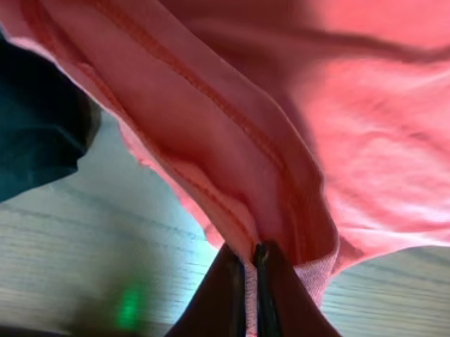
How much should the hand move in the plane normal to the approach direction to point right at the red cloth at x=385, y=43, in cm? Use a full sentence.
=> The alignment correction needed for the red cloth at x=385, y=43 in gripper coordinates is 5.9 cm to the right and 2.8 cm up.
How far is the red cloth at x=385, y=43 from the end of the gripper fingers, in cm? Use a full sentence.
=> The straight-line distance between the gripper tips and the red cloth at x=385, y=43 is 11.6 cm.
